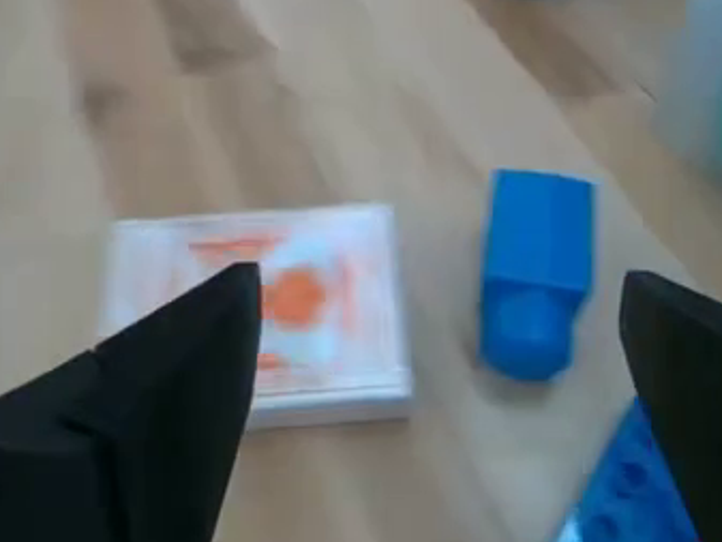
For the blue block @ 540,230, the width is 3.1 centimetres.
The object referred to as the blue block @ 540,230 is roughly 6.2 centimetres long.
